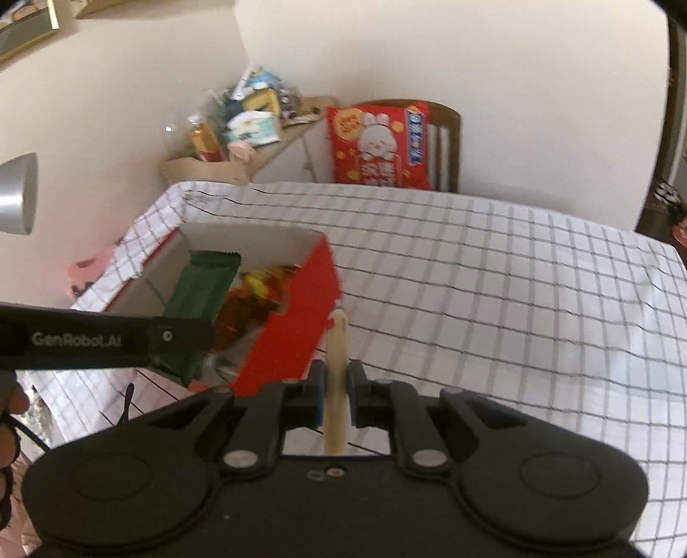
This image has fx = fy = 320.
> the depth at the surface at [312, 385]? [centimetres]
Around 9.9 centimetres.
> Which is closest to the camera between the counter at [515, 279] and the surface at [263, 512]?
The surface at [263, 512] is the nearer one.
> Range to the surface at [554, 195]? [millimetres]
Around 982 millimetres.
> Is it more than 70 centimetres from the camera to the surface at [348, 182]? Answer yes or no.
yes
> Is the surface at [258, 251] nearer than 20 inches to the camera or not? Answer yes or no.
yes
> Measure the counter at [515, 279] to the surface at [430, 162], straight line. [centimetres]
The distance is about 80.2 centimetres.
